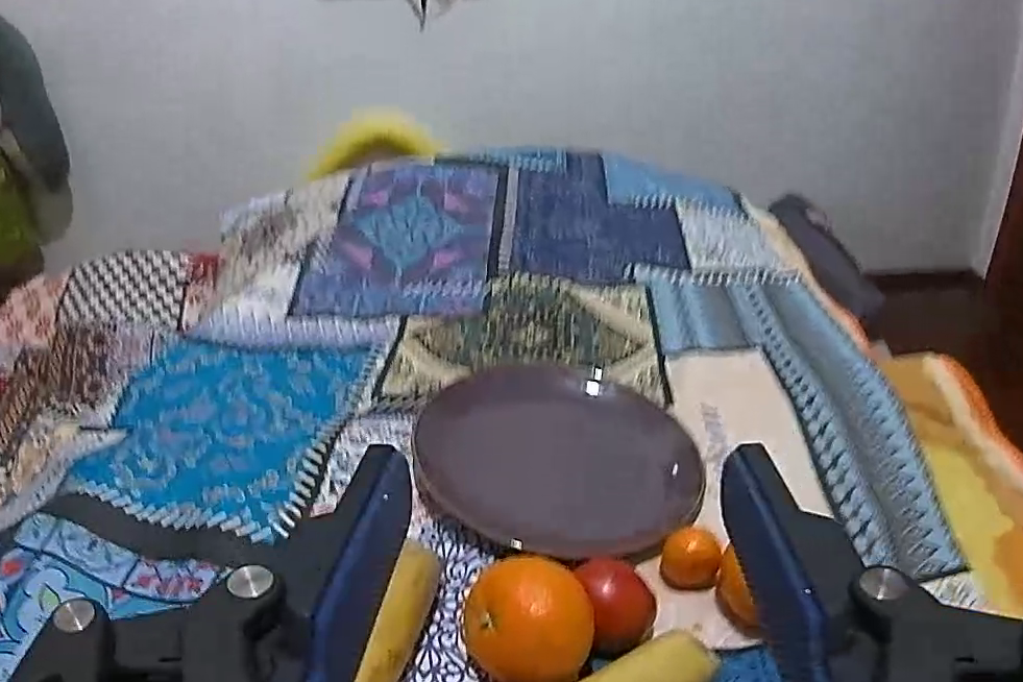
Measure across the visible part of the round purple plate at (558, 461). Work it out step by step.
True span ≈ 19.3 cm
Edges: (414, 426), (703, 496)
Span in the image = √((703 − 414)² + (496 − 426)²) = 297 px
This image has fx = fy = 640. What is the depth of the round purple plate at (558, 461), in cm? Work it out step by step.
Distance from the camera = focal length × true span / span in the image = 640 × 19.3 / 297 = 41.6 cm
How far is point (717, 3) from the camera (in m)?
1.504
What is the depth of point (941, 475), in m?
0.396
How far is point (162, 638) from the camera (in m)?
0.063
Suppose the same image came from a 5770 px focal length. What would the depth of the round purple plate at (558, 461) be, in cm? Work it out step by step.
Distance from the camera = focal length × true span / span in the image = 5770 × 19.3 / 297 = 375.0 cm
